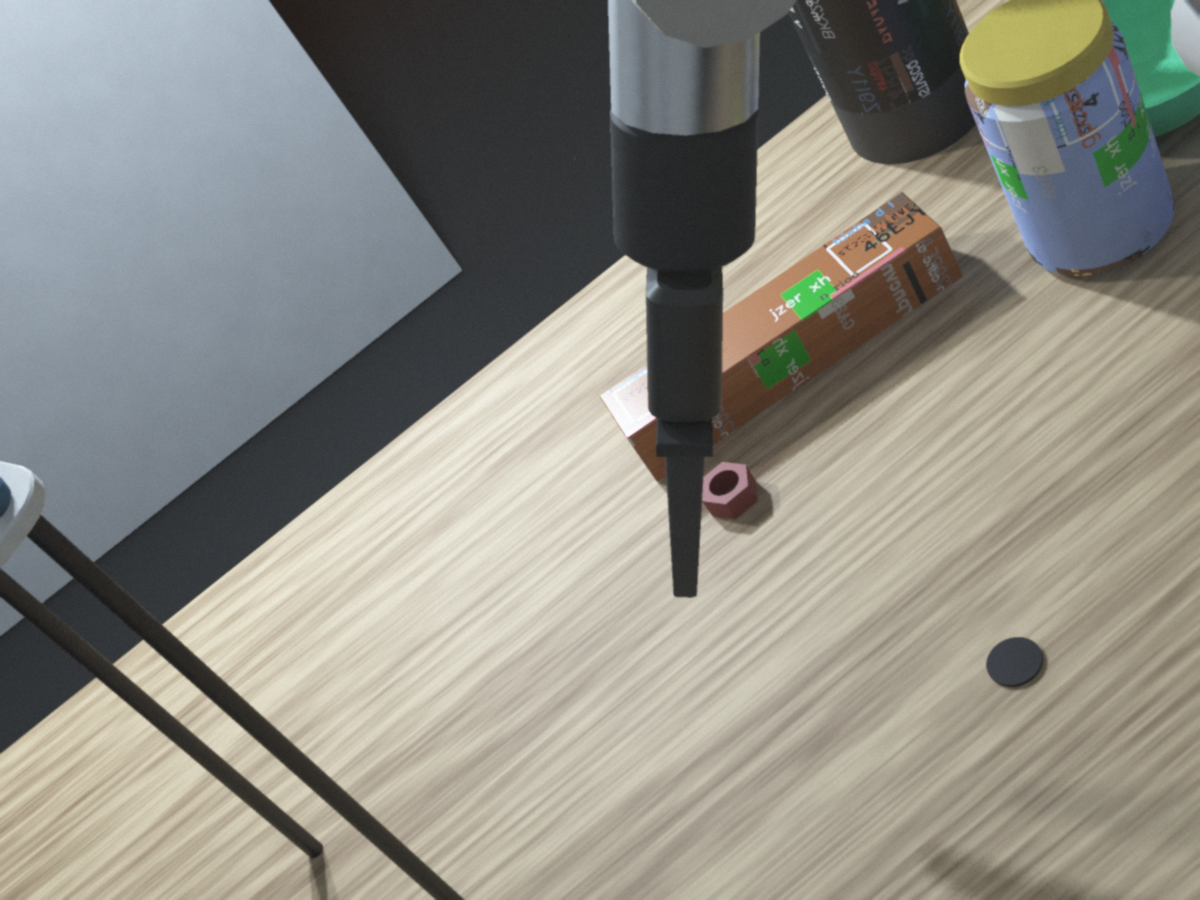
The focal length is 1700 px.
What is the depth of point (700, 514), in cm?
67.2
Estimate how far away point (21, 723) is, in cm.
205.4
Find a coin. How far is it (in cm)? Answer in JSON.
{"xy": [1014, 662], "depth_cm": 74.3}
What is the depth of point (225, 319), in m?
2.115
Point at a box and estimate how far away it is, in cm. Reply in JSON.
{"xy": [808, 319], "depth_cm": 89.3}
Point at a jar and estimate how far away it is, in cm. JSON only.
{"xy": [1067, 133], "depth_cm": 79.9}
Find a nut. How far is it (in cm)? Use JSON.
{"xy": [733, 499], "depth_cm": 86.8}
